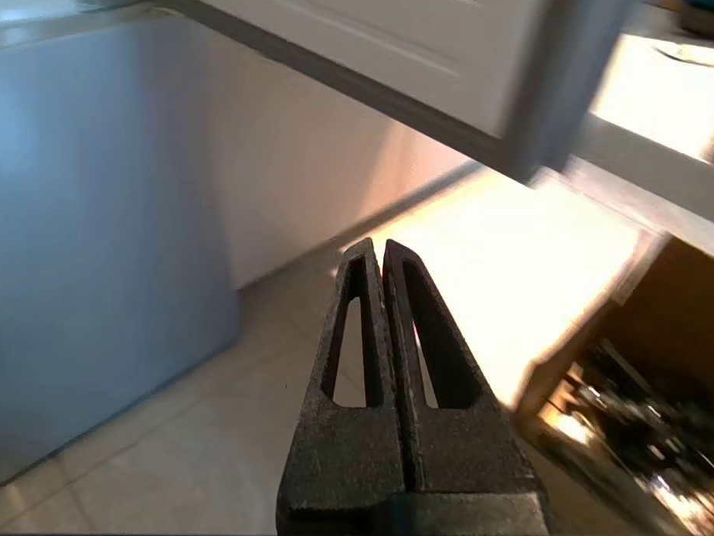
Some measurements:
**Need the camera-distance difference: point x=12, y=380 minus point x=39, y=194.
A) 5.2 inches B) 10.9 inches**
A)

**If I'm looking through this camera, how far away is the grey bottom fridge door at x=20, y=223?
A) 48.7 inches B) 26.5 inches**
B)

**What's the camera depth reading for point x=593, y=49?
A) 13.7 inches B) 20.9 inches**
A)

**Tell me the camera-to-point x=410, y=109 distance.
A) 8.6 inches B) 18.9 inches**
B)

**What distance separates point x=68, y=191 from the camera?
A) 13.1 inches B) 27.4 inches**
B)

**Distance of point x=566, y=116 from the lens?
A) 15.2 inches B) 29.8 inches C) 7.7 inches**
A)

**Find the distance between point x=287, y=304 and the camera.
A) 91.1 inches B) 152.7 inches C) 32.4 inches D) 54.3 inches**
D)

